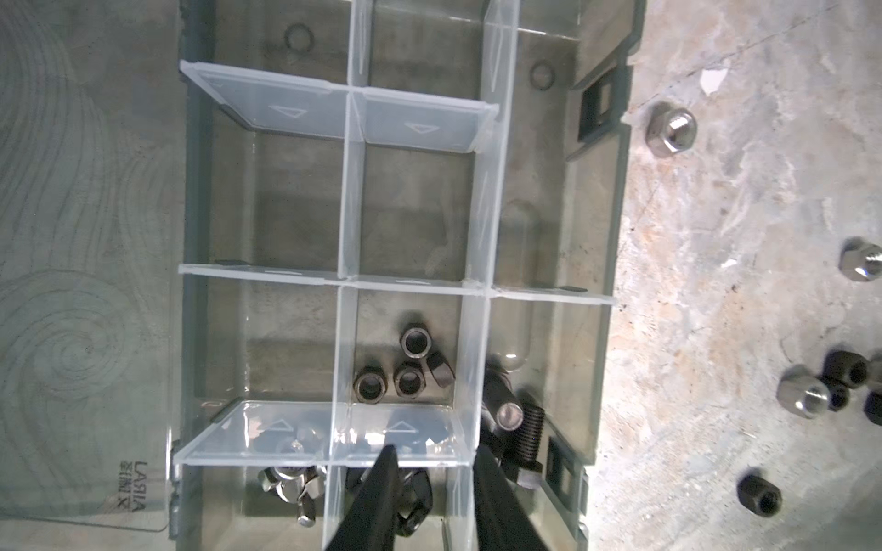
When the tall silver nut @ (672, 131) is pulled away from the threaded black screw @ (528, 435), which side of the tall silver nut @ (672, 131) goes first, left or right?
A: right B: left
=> A: right
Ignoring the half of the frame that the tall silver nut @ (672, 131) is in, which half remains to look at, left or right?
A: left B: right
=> A: left
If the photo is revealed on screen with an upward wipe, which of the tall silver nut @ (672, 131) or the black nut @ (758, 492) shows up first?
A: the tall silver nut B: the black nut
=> B: the black nut
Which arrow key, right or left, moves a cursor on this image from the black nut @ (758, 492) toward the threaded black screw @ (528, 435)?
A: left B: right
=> A: left
